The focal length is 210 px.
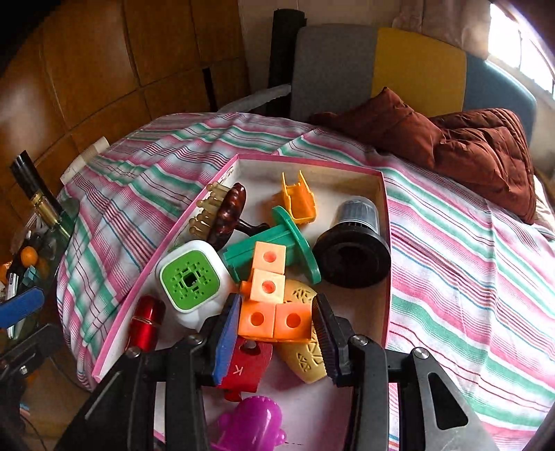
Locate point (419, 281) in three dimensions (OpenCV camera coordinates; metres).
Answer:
(0.131, 0.035, 0.161)

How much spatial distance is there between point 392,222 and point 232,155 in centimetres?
26.1

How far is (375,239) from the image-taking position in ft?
0.416

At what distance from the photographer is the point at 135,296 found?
14.6cm

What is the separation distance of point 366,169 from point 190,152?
317 mm

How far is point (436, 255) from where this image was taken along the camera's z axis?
0.578 feet

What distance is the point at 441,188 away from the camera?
244 mm

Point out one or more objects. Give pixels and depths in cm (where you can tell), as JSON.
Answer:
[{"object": "striped cloth", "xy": [468, 278]}, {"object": "white-and-green gadget", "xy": [189, 281], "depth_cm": 13.1}, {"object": "yellow perforated shell", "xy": [307, 354], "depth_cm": 11.2}, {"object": "pink-rimmed box", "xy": [385, 222], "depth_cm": 17.2}]

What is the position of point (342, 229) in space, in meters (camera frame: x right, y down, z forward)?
(0.044, -0.009, 0.137)

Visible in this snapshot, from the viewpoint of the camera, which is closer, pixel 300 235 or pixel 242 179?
pixel 300 235

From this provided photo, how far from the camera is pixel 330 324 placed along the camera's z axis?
0.289ft

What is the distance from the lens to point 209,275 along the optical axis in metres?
0.132

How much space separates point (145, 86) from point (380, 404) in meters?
1.151

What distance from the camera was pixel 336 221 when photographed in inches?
6.13

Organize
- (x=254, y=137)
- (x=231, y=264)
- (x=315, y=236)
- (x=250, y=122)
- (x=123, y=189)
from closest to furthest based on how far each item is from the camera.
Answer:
(x=231, y=264) < (x=315, y=236) < (x=123, y=189) < (x=254, y=137) < (x=250, y=122)

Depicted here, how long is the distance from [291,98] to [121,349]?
1074 millimetres

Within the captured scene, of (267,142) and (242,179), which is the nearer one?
(242,179)

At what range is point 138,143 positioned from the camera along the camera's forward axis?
492mm
